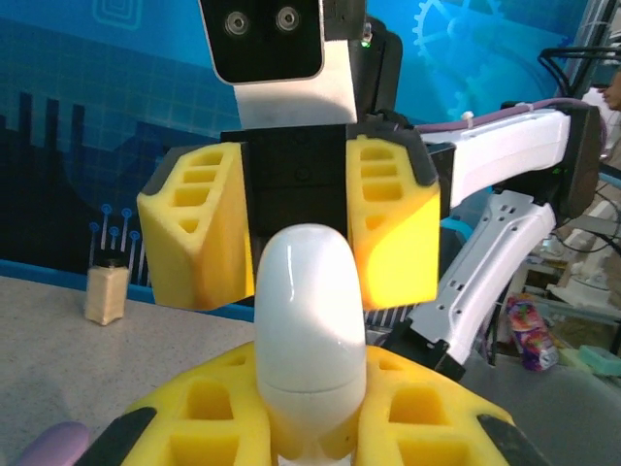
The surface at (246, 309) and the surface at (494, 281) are four hundred sixty-eight millimetres apart.
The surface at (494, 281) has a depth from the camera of four hundred two millimetres.
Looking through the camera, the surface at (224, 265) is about one hundred seven millimetres away.
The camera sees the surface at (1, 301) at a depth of five hundred fifty-seven millimetres.
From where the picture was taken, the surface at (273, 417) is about sixty-five millimetres away.
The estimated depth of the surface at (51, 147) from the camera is six hundred fifty-three millimetres.
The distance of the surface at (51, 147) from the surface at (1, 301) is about two hundred seventy millimetres.
